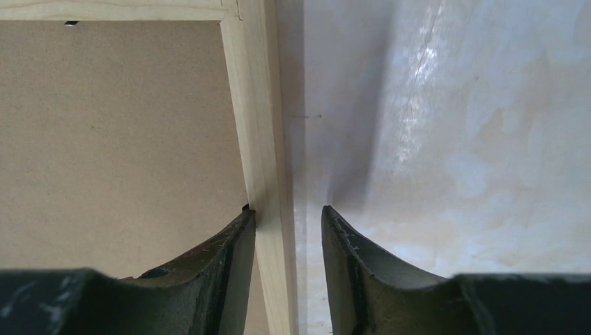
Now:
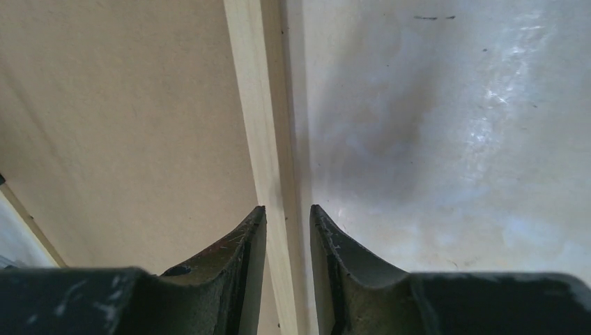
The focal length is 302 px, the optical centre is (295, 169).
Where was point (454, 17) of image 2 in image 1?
[318, 114]
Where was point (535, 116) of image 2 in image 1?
[393, 177]
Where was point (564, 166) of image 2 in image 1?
[421, 208]
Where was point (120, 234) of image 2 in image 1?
hidden
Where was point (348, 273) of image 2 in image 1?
on the gripper
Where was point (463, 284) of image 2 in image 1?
on the gripper
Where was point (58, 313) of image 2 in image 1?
on the gripper
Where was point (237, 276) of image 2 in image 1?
on the gripper
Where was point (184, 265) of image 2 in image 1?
on the gripper
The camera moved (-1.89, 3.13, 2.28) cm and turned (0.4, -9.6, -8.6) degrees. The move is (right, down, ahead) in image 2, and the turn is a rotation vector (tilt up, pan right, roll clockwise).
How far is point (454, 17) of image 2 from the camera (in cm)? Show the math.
In image 1: (318, 114)
Lens distortion: small
Corrected for the turn = (318, 114) rotated by (-0.4, 9.6, 8.6) degrees = (378, 123)
Shift in y = 123 - 17 = 106 px
Pixels from centre = 123 - 169 = -46 px
Depth = (focal length * move down - pixels from centre * move ahead) / shift = (302 * 3.13 - (-46) * 2.28) / 106 = (945.26 - (-104.88)) / 106 = 1050.14 / 106 = 9.9 cm
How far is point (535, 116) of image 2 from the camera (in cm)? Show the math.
In image 1: (393, 177)
Lens distortion: small
Corrected for the turn = (393, 177) rotated by (-0.4, 9.6, 8.6) degrees = (450, 199)
Shift in x = 450 - 535 = -85 px
Pixels from centre = 450 - 295 = 155 px
Depth = (focal length * move right - pixels from centre * move ahead) / shift = (302 * (-1.89) - 155 * 2.28) / (-85) = (-570.78 - 353.4) / (-85) = -924.18 / (-85) = 10.9 cm
